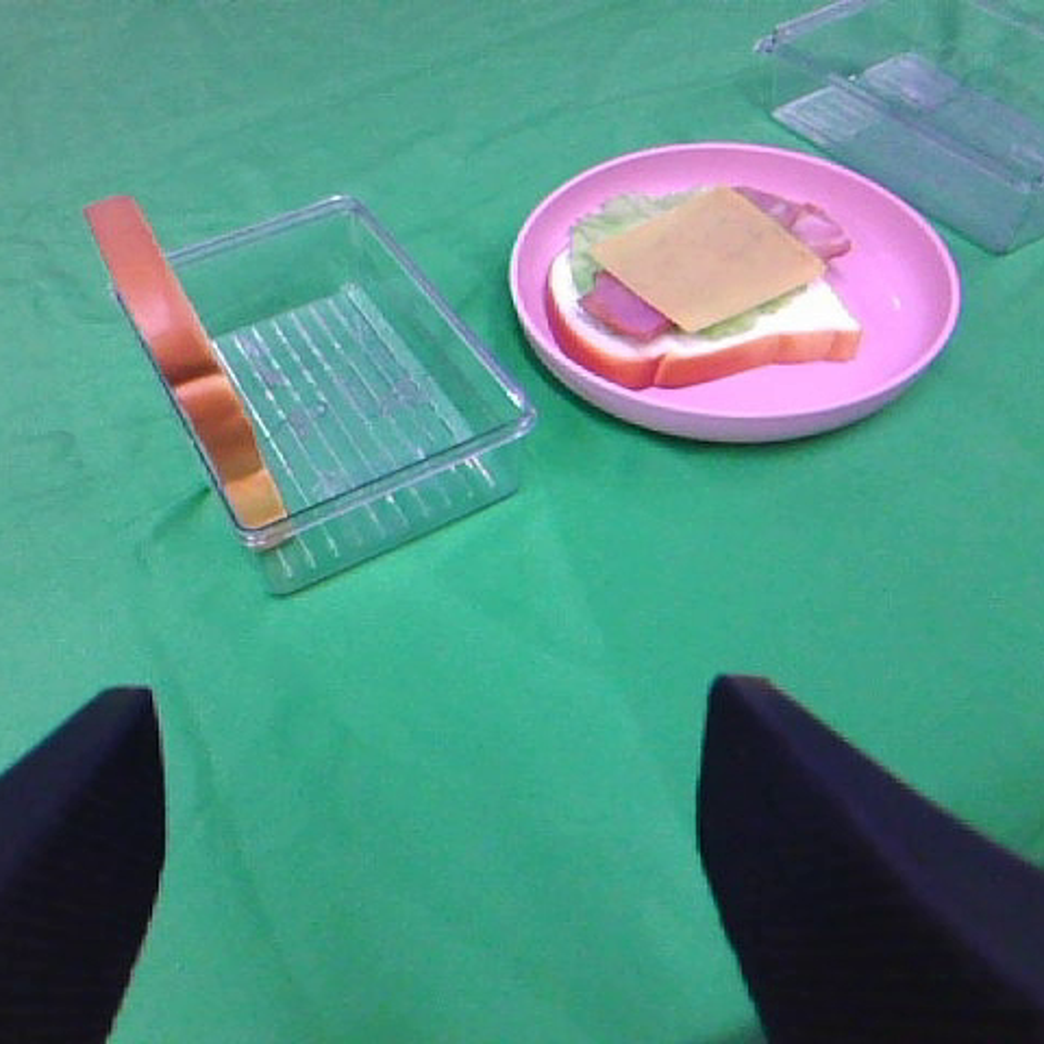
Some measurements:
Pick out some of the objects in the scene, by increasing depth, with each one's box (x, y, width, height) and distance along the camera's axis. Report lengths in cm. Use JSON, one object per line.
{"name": "sandwich", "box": [546, 185, 315, 204], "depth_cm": 51.0}
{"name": "clear plastic basket", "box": [161, 196, 374, 398], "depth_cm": 51.1}
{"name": "pink plate", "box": [509, 141, 450, 301], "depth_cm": 53.5}

